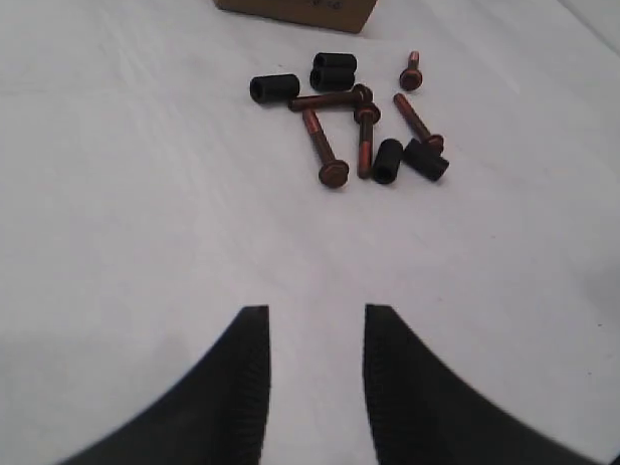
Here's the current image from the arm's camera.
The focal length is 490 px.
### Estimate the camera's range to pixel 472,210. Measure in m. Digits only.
0.373

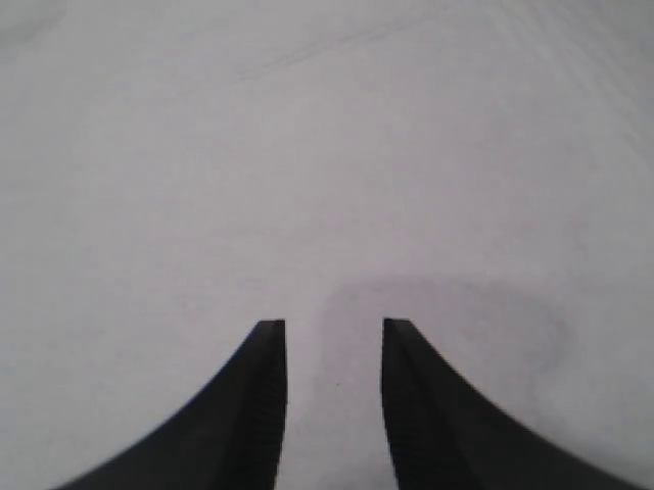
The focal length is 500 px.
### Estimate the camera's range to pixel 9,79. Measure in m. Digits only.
0.333

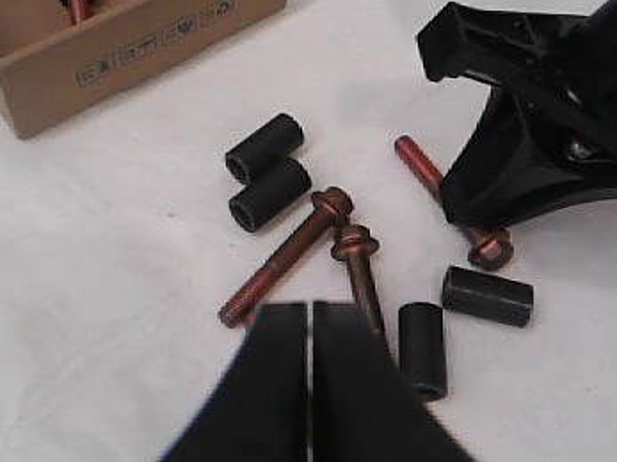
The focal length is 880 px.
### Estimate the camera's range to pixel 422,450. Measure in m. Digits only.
0.082

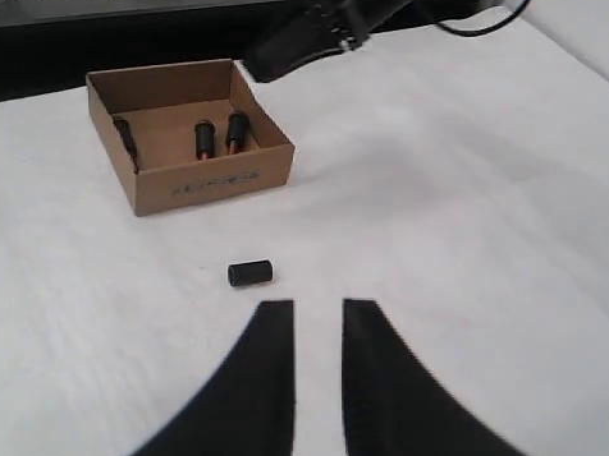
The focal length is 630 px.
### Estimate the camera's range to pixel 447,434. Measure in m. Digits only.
0.075

